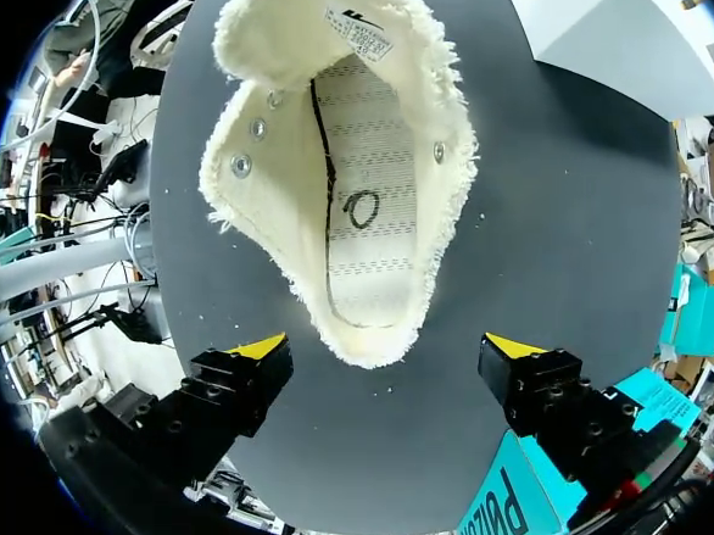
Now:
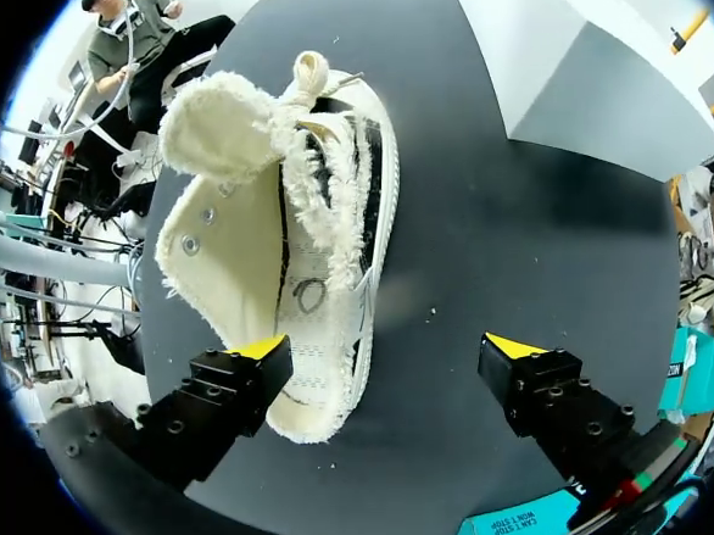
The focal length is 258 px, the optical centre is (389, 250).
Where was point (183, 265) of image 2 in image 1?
[234, 190]
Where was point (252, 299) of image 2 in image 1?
[306, 218]
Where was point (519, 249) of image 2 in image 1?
[551, 161]
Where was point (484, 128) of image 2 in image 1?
[511, 49]
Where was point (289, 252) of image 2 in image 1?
[334, 167]
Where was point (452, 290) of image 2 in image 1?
[497, 197]
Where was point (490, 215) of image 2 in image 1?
[525, 128]
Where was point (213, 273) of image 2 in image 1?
[268, 195]
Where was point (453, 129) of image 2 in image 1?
[484, 48]
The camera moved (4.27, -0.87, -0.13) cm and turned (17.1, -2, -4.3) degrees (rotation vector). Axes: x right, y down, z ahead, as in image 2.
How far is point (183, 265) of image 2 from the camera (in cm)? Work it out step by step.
Match in image 1: (234, 190)
Lens distortion: too large to triangulate
Depth by eye ~ 9.6 cm
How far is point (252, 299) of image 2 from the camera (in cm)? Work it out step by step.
Match in image 1: (306, 218)
Lens distortion: too large to triangulate
Depth by eye ~ 14.2 cm
